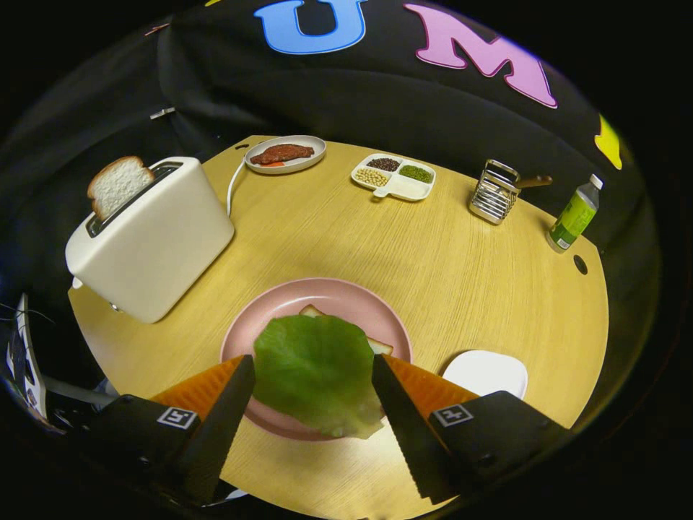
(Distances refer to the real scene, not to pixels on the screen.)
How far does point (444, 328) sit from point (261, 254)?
0.283 m

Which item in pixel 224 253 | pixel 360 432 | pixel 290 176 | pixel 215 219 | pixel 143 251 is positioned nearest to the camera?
pixel 360 432

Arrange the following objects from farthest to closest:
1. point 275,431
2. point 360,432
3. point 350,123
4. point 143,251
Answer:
point 350,123 > point 143,251 > point 275,431 > point 360,432

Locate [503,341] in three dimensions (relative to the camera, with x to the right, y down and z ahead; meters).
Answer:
(0.214, 0.118, 0.247)

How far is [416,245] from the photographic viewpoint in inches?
13.87

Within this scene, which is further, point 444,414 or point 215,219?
point 215,219

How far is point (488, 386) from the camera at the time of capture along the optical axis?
207mm

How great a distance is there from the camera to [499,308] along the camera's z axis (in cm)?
27.9

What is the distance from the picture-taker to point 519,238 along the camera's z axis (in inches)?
14.30

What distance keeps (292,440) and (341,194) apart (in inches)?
17.43

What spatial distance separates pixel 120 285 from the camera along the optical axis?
0.176 metres

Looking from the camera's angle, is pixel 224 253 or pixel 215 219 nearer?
pixel 215 219

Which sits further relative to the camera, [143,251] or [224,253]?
[224,253]

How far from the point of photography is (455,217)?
39.4cm

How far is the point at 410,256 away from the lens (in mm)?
340

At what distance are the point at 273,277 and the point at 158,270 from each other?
0.521 ft

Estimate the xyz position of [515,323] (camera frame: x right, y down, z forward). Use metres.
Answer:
(0.245, 0.097, 0.261)

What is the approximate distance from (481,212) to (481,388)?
0.335 meters

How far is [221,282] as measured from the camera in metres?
0.308

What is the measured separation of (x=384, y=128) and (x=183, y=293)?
62.4 cm

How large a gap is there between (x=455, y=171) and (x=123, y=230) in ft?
2.290

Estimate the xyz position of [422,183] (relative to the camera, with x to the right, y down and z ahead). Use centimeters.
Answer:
(15.6, -17.6, 43.7)

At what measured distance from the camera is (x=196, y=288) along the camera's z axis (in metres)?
0.299
